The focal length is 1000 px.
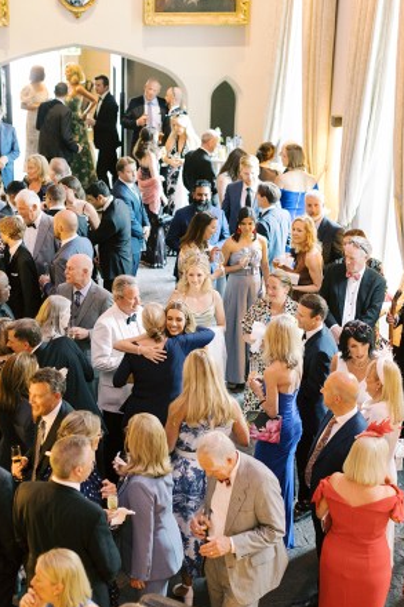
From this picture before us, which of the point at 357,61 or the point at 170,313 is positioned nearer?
the point at 170,313

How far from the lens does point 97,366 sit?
6827 millimetres

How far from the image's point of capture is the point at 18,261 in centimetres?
790

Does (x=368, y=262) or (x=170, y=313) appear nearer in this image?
(x=170, y=313)

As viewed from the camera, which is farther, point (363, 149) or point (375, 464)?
point (363, 149)

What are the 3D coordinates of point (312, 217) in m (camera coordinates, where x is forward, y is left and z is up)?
(9.13, -1.01, 0.78)

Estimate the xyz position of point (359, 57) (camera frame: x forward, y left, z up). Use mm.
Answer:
(10787, -1689, 2643)

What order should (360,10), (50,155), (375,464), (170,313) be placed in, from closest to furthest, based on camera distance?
1. (375,464)
2. (170,313)
3. (360,10)
4. (50,155)

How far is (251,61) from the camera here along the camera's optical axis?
15088 millimetres

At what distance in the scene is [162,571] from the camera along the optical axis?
5.34m

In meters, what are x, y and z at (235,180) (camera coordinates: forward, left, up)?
(10.81, -0.36, 1.33)

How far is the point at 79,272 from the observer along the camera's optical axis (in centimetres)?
722

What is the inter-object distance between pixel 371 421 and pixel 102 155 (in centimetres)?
996

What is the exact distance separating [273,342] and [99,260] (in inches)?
145

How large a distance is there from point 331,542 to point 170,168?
8.21 m

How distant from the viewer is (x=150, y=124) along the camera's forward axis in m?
14.2

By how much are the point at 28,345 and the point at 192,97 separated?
973 centimetres

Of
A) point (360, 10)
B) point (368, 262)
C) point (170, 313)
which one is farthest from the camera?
point (360, 10)

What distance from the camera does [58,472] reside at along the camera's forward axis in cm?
470

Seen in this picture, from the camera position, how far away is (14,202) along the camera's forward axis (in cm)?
929

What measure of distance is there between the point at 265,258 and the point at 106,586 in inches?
182

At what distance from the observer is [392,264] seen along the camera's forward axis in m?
10.9

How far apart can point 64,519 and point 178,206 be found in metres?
8.51
